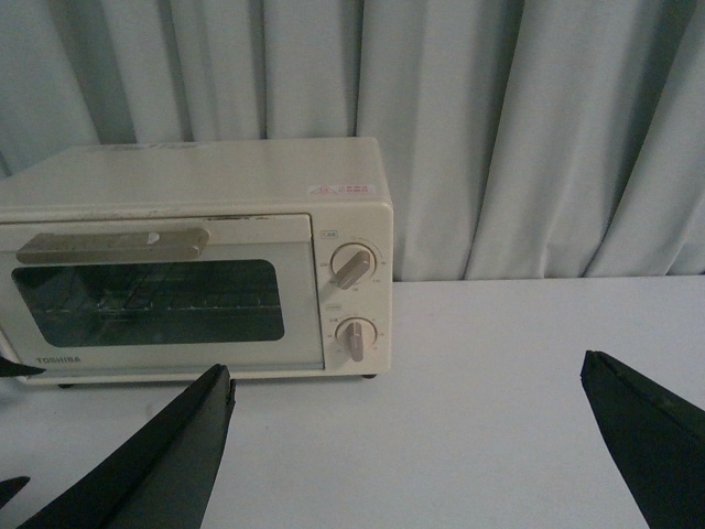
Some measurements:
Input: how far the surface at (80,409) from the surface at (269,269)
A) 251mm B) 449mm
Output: A
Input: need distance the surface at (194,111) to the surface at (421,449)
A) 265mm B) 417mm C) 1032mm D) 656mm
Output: B
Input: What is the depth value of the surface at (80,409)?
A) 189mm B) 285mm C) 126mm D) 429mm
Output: D
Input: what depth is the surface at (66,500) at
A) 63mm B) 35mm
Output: A
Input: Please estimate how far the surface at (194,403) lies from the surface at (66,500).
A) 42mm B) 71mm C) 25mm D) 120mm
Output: C
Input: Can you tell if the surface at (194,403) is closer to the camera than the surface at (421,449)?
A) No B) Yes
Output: B
